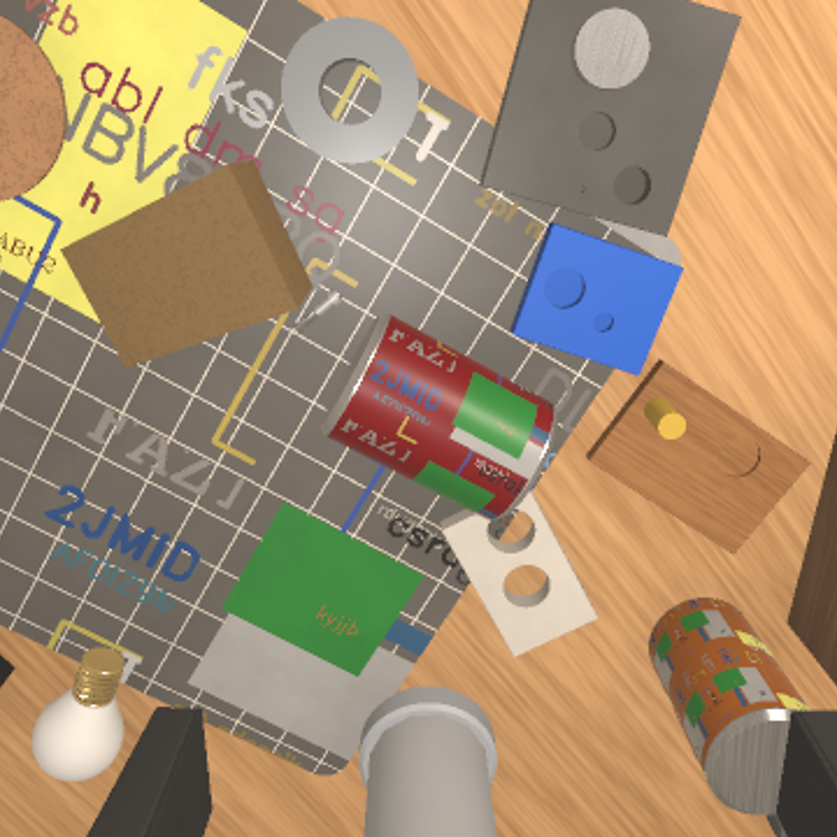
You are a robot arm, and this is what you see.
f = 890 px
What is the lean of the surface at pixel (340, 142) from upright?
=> 90°
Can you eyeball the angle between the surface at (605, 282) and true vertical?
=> 90°
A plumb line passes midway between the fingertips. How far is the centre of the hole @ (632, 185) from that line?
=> 13.4 centimetres
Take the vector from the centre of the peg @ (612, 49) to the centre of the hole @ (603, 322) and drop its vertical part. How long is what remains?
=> 13.9 centimetres
